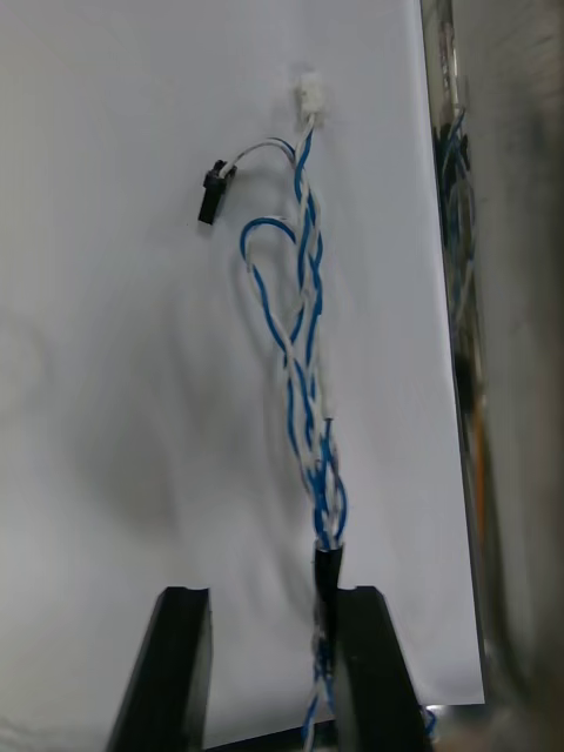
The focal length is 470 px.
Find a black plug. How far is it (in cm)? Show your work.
Pixel: (212, 195)
Opposite edges: (199, 221), (226, 163)
Span in the image = sqrt((226 - 199)**2 + (221 - 163)**2) = 64 px
True span ~ 1.3 cm
Distance from the camera = focal length * true span / span in the image = 470 * 1.3 / 64 = 9.5 cm
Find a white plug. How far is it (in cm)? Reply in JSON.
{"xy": [311, 95], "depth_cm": 9.5}
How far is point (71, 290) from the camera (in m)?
0.101
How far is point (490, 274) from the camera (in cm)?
10.8
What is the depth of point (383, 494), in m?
0.123
